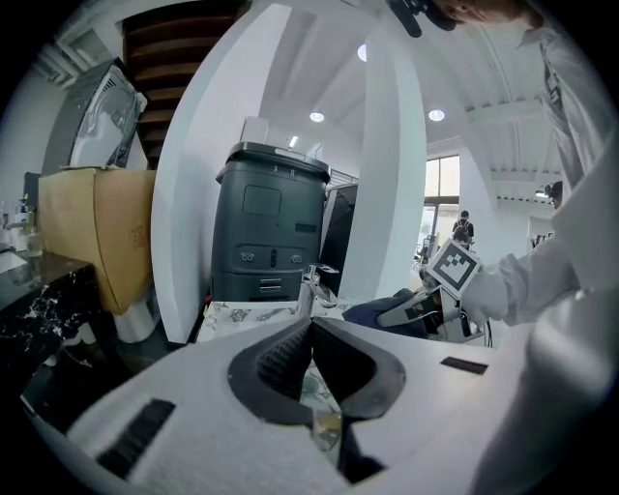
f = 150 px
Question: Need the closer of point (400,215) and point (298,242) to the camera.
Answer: Point (400,215) is in front.

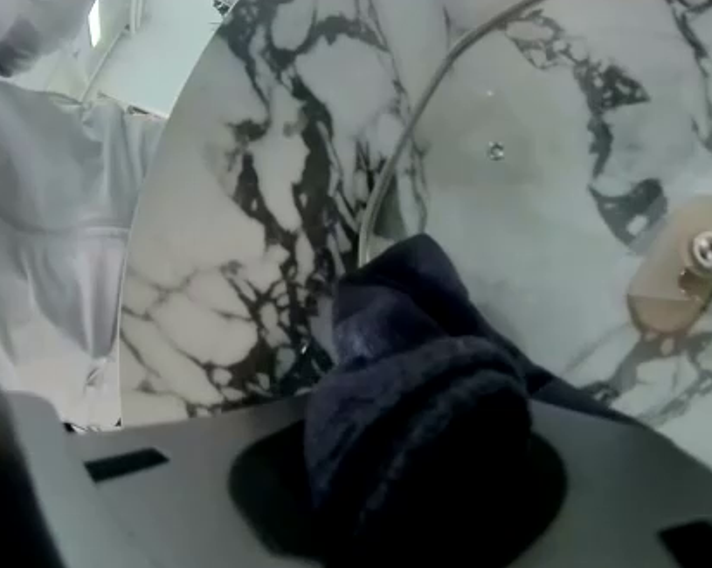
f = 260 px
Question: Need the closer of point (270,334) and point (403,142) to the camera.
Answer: Point (270,334) is in front.

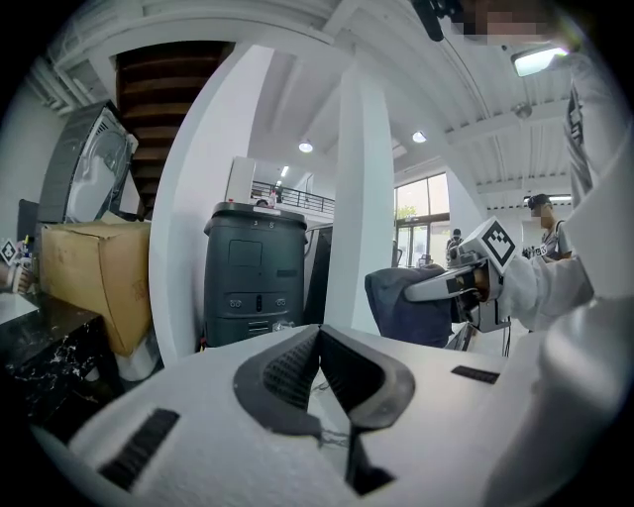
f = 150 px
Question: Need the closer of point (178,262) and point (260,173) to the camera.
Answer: Point (178,262) is in front.

